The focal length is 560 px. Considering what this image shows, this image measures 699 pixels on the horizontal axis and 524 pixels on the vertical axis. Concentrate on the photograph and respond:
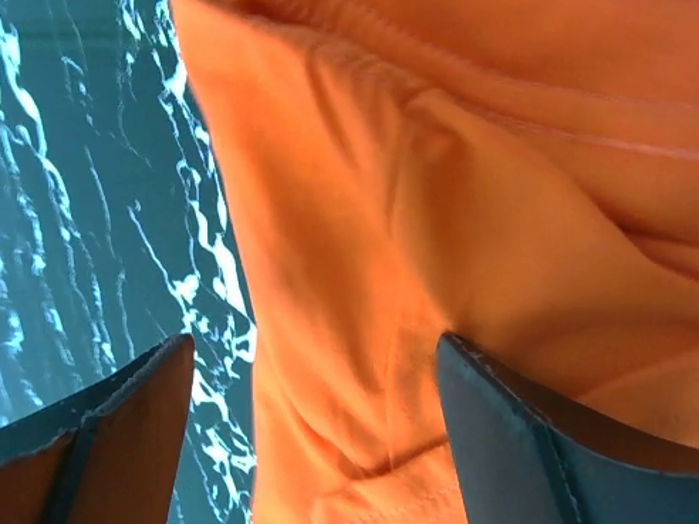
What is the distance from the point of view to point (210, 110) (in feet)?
0.520

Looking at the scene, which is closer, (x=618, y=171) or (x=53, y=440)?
(x=53, y=440)

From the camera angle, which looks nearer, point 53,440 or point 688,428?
point 53,440

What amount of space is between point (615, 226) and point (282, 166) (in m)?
0.083

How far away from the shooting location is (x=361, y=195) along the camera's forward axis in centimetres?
13.9

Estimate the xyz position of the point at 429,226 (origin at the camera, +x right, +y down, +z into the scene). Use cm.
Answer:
(1.8, -0.8, 12.9)

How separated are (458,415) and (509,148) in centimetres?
6.0

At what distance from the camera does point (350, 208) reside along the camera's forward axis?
14.4 cm

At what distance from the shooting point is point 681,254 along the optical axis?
0.105 m

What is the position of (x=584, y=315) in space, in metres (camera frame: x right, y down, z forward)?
(0.048, 0.011, 0.116)

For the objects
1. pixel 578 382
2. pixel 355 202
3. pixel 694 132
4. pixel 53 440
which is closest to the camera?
pixel 53 440

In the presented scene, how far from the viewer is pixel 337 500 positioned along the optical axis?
7.13 inches

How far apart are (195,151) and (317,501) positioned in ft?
0.431

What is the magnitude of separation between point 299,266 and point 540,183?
0.070 meters

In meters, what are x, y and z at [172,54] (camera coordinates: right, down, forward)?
(-0.062, -0.072, 0.192)

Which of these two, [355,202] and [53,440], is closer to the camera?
[53,440]

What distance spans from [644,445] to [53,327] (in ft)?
1.205

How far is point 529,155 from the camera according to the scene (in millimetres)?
113

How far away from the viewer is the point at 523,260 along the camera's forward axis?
0.120m

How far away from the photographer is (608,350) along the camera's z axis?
11.6 centimetres

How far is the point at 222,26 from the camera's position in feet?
0.468

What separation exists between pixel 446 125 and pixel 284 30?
48 millimetres

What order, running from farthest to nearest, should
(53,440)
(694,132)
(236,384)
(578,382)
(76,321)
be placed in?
(76,321) > (236,384) > (578,382) > (694,132) > (53,440)
